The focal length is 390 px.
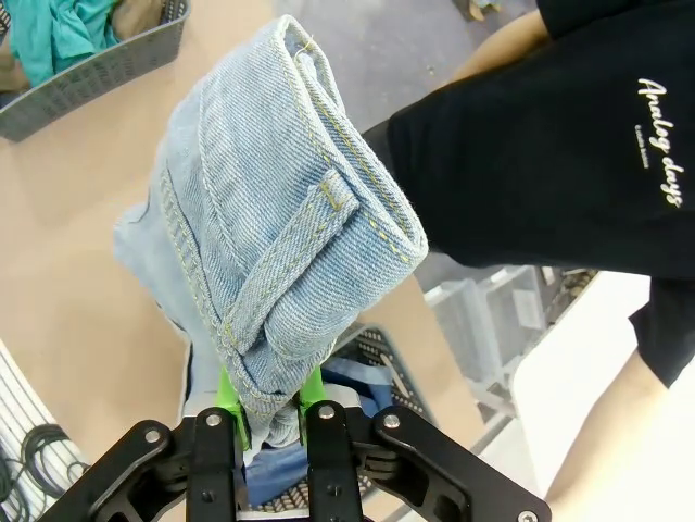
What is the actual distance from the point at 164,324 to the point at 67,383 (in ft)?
0.57

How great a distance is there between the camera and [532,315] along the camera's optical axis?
72.54 inches

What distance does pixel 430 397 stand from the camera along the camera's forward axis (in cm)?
67.1

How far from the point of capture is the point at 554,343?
81.4 cm

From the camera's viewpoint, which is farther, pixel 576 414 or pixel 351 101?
pixel 351 101

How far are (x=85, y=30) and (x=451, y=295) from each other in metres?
1.56

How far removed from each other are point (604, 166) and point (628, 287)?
2.775 feet

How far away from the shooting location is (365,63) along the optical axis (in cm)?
153.6

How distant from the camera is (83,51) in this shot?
0.31m

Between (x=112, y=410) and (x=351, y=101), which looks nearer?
(x=112, y=410)

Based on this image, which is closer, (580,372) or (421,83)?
(580,372)

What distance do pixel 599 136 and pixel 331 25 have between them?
4.892 ft

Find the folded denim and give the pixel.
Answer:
(281,207)

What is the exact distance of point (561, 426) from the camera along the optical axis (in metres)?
0.86

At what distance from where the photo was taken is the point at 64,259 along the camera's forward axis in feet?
1.41

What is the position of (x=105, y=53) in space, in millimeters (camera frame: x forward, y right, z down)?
(332, -271, -241)

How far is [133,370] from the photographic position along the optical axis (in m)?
0.47

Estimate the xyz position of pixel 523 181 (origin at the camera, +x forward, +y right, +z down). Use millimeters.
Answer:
(451, 219, -111)
